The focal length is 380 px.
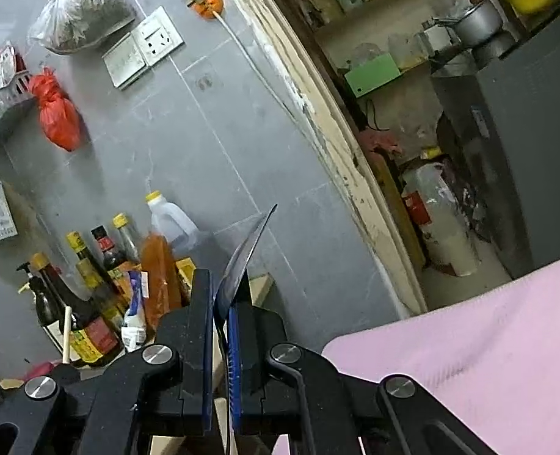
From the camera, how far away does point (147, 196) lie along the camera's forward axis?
0.664m

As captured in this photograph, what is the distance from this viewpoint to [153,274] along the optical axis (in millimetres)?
655

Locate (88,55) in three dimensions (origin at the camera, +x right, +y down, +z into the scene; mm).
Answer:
(-383, -350, 636)

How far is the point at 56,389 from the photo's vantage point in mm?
61

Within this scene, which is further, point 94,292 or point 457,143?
point 457,143

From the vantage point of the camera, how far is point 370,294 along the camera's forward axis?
71.0cm

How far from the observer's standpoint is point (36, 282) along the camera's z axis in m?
0.684

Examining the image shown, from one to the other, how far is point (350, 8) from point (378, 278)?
4.733ft

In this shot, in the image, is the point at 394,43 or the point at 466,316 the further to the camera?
the point at 394,43

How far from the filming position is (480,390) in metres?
0.260

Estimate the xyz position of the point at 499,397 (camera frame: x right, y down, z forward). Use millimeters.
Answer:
(182, 139, 242)

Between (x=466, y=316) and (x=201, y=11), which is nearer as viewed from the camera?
(x=466, y=316)

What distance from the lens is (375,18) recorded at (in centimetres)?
163.1

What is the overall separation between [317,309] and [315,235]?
0.164 m

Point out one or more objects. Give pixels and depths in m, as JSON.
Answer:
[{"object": "doorway", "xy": [424, 77], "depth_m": 1.662}, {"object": "socket", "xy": [149, 44], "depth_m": 0.597}]

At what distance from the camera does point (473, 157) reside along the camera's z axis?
4.023ft

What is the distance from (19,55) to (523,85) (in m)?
1.279
